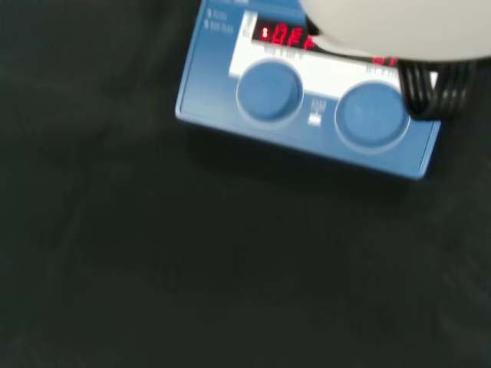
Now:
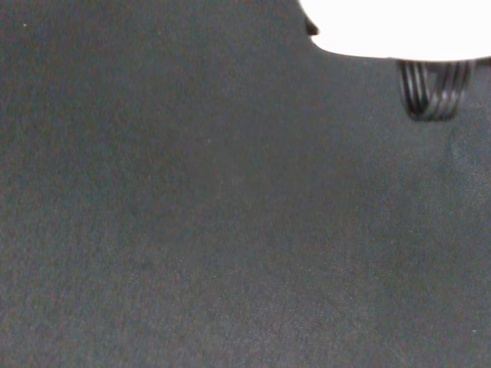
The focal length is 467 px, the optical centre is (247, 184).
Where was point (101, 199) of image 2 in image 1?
out of view
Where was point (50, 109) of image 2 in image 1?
[133, 306]
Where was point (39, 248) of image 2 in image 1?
out of view
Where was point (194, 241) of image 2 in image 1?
out of view
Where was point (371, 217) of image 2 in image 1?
out of view
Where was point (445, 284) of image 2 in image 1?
out of view
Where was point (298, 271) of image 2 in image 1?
out of view
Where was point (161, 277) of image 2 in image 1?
out of view
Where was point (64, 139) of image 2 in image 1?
[142, 329]
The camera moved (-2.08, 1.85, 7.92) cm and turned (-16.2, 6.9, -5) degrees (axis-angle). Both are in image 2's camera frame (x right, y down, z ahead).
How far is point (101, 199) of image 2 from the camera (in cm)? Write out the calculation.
Match in image 1: out of view, so can't triangulate
Depth ≈ 20.6 cm
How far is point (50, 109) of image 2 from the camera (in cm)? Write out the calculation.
Match in image 1: (133, 306)
Lens distortion: small
With the camera's turn undone = (133, 306) rotated by (16.2, -6.9, 5) degrees = (71, 160)
Disparity in y = 160 − 109 = 51 px
Pixels from centre = 160 − 184 = -24 px
Depth = (focal length × move down − pixels from centre × move ahead) ÷ disparity = (467 × 1.85 − (-24) × 7.92) ÷ 51 = (863.95 − (-190.08)) ÷ 51 = 1054.03 ÷ 51 = 20.7 cm
